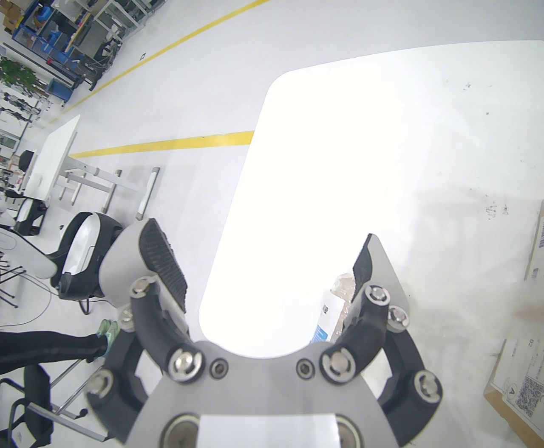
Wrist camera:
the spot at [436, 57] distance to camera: 298 mm
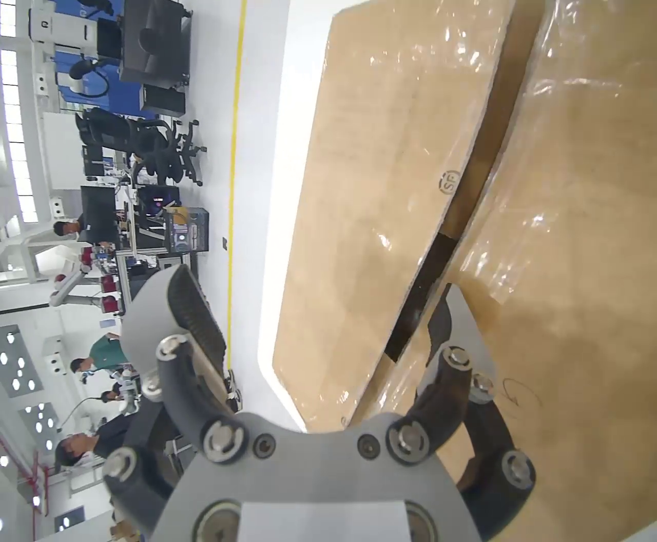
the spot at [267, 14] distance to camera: 1498 mm
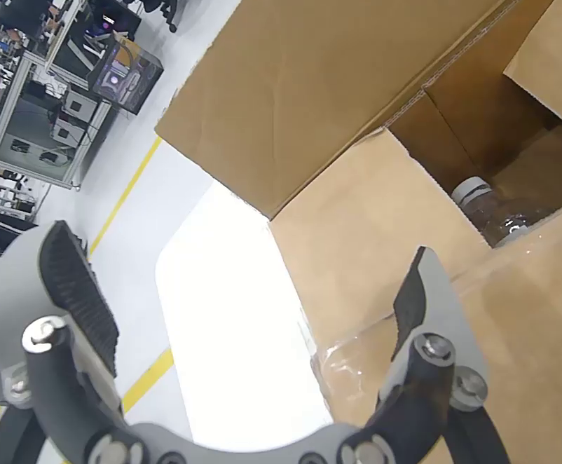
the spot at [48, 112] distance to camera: 3130 mm
